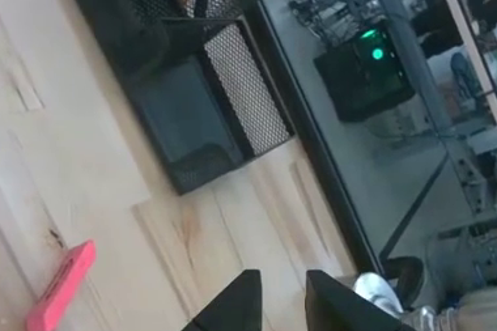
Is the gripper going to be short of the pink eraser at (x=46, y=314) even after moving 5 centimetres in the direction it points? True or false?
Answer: true
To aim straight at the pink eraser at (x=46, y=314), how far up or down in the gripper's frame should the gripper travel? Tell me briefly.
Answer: Should be 5.3 centimetres down.
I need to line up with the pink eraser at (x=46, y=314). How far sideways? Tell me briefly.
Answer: For the pink eraser at (x=46, y=314): 9.8 centimetres to the left.
